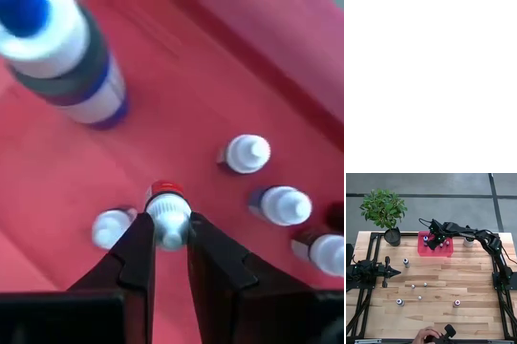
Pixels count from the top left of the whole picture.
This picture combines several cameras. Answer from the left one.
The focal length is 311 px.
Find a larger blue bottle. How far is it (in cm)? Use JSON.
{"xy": [62, 67], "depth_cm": 9.3}
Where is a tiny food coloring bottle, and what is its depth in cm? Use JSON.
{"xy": [166, 219], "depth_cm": 10.2}
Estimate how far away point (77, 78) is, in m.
0.102
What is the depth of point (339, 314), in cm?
3.6
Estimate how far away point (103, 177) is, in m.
0.179
